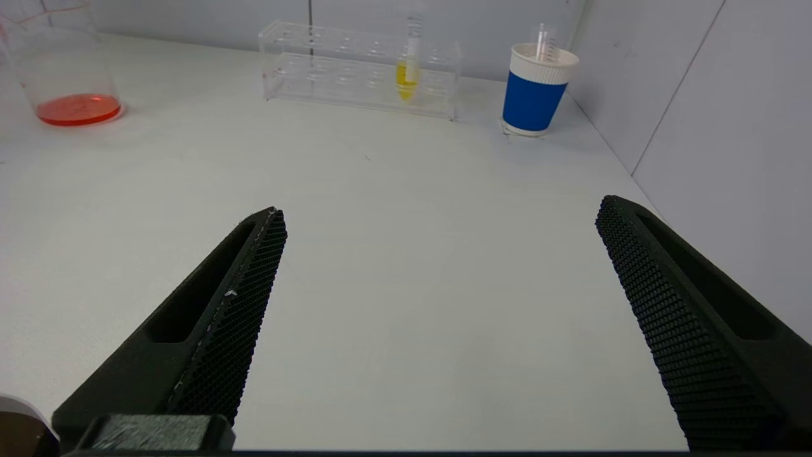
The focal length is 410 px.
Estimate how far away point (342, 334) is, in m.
0.254
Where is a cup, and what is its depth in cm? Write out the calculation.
Location: (536, 78)
Endpoints: (533, 136), (544, 61)
Span in pixels = √((544 - 533)² + (136 - 61)²) = 76 px
True span ≈ 8.9 cm
Distance = focal length × true span / span in pixels = 410 × 8.9 / 76 = 48.0 cm
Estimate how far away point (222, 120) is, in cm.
44.8
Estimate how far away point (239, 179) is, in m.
0.367
